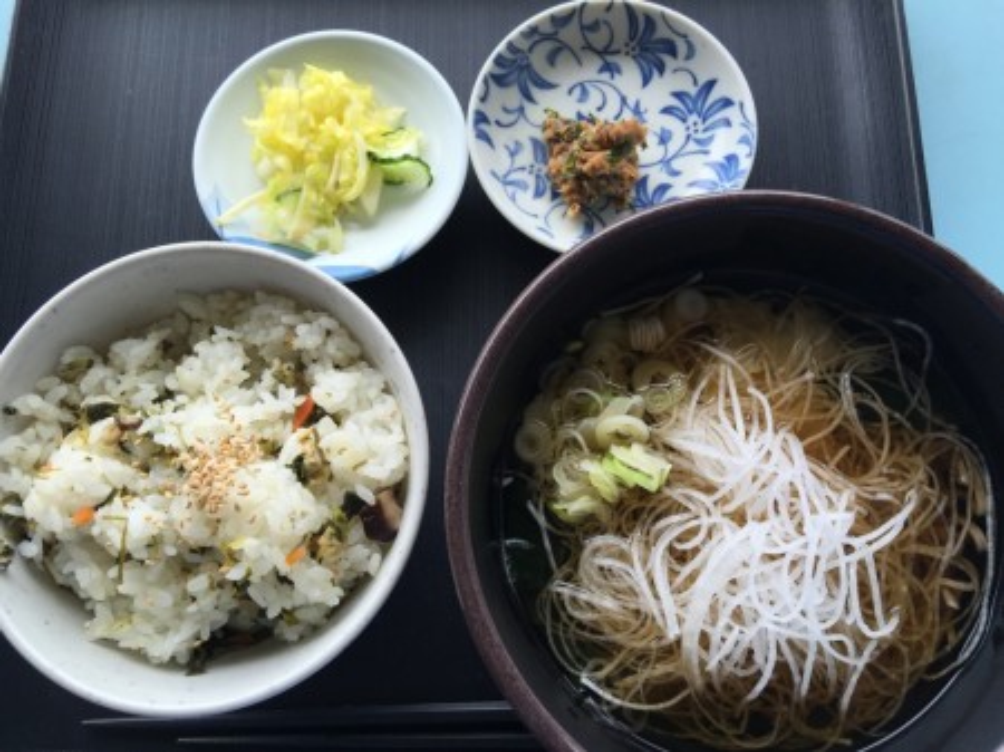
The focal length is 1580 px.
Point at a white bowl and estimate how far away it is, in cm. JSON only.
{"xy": [391, 92], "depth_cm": 56.3}
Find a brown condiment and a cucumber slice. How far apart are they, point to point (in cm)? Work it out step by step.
Brown condiment: at (592, 159), depth ≈ 54.0 cm
Cucumber slice: at (404, 170), depth ≈ 54.9 cm
Difference across the image ≈ 6.5 cm
Depth difference = 54.9 - 54.0 = 0.9 cm
Distance = √(difference across the image² + depth difference²) = √(6.5² + 0.9²) = 6.6 cm
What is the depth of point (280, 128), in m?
0.549
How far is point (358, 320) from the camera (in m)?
0.480
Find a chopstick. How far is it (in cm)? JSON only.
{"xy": [342, 728], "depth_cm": 49.8}
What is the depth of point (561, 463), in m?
0.486
